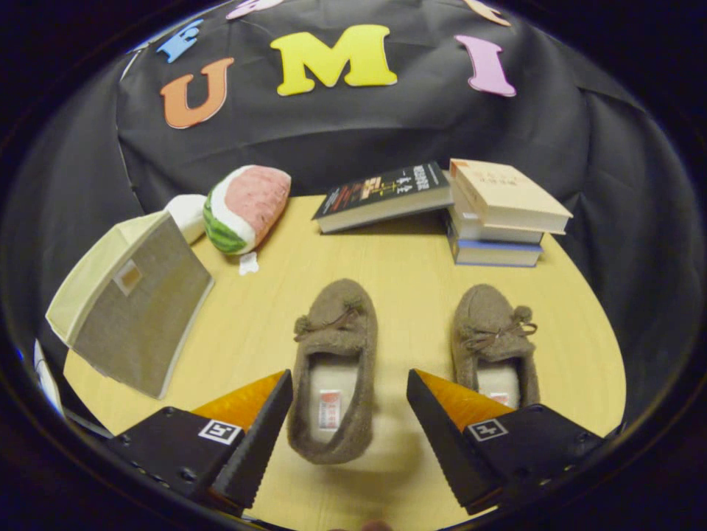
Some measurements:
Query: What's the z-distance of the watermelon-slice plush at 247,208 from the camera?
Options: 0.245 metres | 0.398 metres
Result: 0.398 metres
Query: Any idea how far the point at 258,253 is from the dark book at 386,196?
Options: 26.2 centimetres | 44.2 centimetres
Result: 26.2 centimetres
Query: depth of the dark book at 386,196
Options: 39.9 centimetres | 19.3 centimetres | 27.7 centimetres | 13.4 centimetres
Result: 39.9 centimetres
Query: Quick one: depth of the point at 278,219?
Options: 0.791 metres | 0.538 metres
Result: 0.538 metres
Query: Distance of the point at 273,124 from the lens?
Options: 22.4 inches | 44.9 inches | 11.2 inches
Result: 22.4 inches
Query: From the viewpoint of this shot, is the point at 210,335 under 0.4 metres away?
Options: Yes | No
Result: Yes
